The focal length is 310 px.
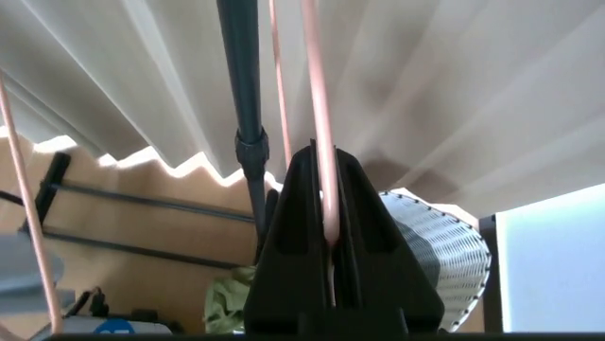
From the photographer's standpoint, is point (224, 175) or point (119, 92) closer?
point (119, 92)

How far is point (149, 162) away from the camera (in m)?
1.032

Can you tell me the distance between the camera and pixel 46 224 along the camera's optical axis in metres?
0.945

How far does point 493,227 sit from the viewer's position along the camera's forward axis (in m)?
1.045

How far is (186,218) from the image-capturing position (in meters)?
0.994

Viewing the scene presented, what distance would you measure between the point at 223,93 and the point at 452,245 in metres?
0.636

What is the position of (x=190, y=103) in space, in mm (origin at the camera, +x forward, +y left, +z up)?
(742, 267, 162)

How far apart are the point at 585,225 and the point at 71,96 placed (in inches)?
50.70

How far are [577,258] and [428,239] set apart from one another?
0.376 m

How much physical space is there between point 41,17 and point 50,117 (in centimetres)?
40.3

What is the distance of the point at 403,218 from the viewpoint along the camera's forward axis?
2.476ft

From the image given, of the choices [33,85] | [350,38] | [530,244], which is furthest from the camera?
[530,244]

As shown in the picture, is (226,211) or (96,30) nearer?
(96,30)

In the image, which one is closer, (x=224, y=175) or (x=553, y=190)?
(x=553, y=190)

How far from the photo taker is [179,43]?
21.82 inches

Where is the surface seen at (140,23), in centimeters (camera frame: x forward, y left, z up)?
(50.4, 26.7, 24.5)

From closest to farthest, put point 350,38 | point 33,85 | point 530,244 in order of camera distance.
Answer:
point 350,38, point 33,85, point 530,244

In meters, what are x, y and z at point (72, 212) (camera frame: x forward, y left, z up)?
(0.957, 0.722, -0.133)

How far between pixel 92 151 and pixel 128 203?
0.693ft

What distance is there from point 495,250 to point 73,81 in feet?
4.332

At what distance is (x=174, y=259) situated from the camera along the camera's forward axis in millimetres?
957

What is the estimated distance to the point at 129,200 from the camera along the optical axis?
3.240 feet

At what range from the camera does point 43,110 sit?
77.0cm
